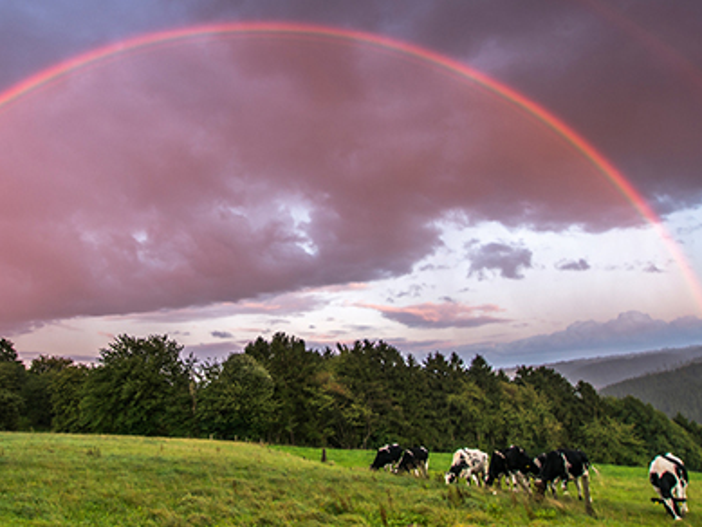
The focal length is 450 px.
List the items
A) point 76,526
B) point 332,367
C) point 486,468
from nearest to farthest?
point 76,526
point 486,468
point 332,367

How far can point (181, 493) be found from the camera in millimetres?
11350

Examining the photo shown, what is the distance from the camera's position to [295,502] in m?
10.9

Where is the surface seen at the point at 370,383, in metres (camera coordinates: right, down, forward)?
(2.57, 18.85, 68.35)

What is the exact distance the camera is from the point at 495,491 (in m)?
18.3

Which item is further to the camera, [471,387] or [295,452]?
[471,387]

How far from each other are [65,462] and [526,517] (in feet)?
53.8

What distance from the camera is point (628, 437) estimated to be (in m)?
79.6

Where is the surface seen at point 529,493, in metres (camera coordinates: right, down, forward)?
(6.21, 8.33, 16.41)

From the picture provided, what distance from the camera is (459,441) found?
236 ft

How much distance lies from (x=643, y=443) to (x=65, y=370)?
100m

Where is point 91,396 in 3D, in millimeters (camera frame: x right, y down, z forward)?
(-38607, 19853, 59414)

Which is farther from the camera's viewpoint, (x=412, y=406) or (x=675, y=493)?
(x=412, y=406)

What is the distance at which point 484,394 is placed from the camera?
78.4m

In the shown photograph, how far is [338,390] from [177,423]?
2424 cm

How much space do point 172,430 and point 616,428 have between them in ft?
236

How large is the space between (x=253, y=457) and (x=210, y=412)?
114 ft

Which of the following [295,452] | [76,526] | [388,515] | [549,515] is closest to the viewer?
[76,526]

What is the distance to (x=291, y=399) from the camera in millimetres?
64825

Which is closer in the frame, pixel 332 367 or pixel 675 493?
pixel 675 493

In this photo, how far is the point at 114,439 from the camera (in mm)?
29441

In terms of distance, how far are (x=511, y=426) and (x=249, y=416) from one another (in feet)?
139

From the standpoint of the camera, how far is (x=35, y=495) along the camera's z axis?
32.2ft
